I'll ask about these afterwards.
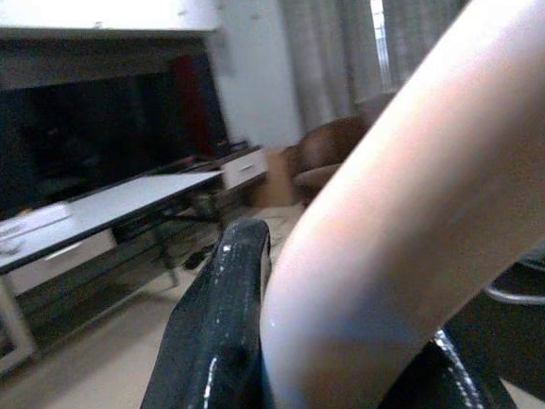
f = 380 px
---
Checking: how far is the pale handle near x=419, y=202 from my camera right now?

65 mm

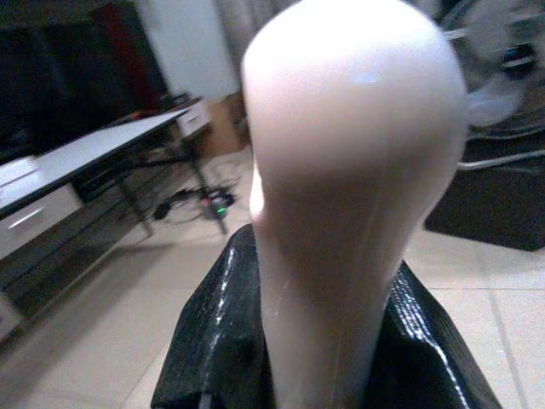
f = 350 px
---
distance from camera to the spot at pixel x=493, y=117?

965 mm

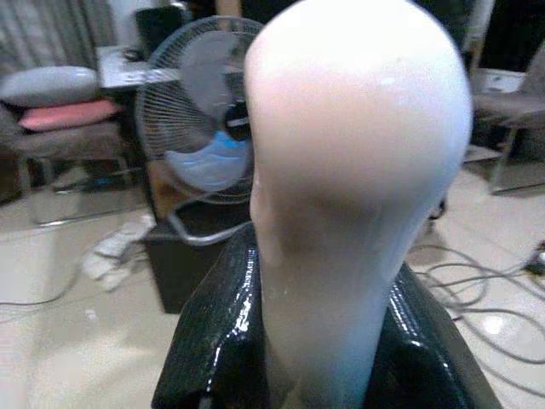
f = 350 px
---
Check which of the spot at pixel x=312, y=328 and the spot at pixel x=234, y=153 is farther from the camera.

The spot at pixel x=234, y=153

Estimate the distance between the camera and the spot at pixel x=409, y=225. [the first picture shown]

66 mm

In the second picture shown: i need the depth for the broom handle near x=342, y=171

54 mm

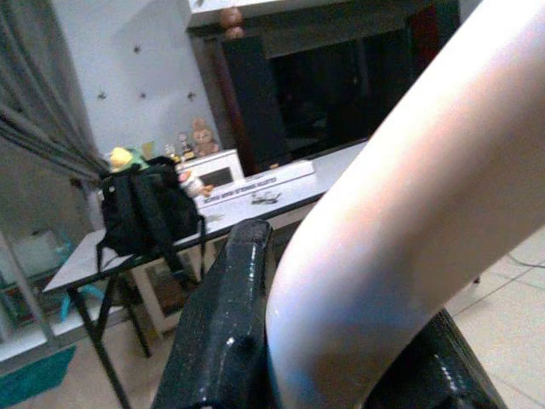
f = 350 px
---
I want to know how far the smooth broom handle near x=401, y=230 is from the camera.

65 mm

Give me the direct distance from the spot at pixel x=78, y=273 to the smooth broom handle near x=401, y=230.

1130 mm

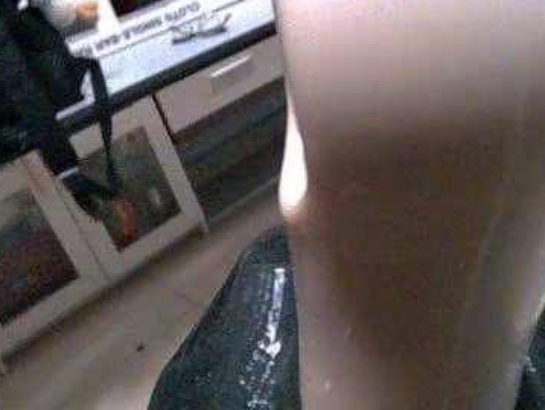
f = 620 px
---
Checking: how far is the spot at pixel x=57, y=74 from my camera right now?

898 mm

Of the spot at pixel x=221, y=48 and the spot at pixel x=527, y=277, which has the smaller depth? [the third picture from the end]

The spot at pixel x=221, y=48

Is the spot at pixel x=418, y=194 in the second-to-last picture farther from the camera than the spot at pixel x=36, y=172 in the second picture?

No

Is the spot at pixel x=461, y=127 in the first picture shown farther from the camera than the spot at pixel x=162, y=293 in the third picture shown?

No

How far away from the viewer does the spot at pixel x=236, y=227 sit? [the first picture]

88 mm

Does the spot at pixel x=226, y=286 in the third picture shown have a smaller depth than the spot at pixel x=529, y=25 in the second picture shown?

Yes

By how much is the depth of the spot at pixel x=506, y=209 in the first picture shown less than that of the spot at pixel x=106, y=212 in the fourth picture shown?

957 mm

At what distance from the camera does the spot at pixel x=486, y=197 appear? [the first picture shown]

61 mm

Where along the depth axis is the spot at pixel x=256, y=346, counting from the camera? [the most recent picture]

62 mm

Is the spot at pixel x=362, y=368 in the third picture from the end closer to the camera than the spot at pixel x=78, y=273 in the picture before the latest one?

Yes

